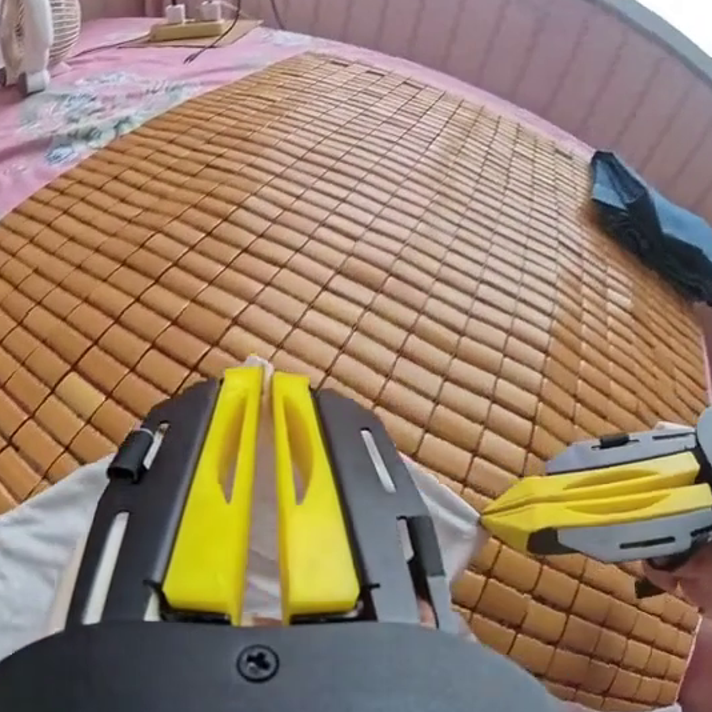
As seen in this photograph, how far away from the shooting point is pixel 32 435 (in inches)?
7.74

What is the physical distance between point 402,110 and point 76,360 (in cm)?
64.7

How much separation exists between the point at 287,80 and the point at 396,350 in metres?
0.610

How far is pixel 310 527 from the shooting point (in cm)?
7.1

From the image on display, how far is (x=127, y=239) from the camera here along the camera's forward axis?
0.310 metres

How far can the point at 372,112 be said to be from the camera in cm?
56.6

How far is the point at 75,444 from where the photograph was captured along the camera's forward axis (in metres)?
0.204

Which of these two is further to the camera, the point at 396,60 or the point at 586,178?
the point at 396,60

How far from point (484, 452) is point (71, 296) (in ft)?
1.204

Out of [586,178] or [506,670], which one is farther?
[586,178]

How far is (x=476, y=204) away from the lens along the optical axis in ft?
1.510

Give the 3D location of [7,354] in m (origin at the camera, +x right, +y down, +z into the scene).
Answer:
(-0.283, -0.005, 0.220)

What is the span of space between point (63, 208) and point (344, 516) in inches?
17.74

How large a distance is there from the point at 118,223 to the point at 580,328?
1.647 feet

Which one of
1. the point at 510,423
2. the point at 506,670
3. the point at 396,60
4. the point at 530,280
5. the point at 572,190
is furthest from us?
the point at 396,60

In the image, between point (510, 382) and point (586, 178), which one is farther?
point (586, 178)

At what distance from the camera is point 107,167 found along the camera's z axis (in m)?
0.370

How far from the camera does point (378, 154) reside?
1.575ft

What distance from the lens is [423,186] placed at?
45.6 cm

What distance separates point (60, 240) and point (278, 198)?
0.238m

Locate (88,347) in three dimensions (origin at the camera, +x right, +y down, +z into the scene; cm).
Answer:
(-20.7, -0.9, 24.4)

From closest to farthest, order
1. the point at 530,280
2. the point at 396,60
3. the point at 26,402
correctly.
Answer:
the point at 26,402 → the point at 530,280 → the point at 396,60

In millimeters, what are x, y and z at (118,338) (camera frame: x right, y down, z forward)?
(-185, -16, 255)
